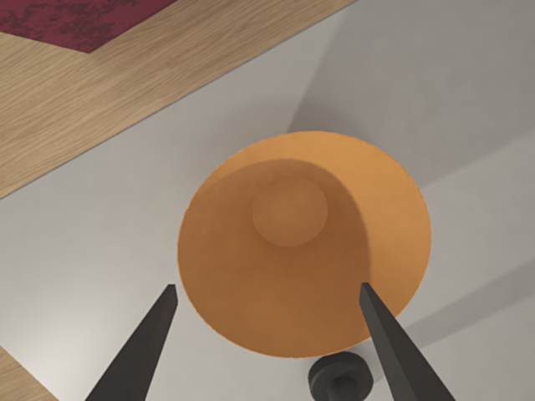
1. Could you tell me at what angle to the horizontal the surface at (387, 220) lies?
61 deg.
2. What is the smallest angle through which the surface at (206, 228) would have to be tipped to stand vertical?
29 deg.
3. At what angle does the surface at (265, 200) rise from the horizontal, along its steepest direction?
0 deg.
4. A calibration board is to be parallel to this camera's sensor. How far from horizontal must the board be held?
19 deg.
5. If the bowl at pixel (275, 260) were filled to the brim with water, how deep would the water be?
10.7 centimeters.
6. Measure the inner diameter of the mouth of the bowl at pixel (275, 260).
20.7 centimeters.
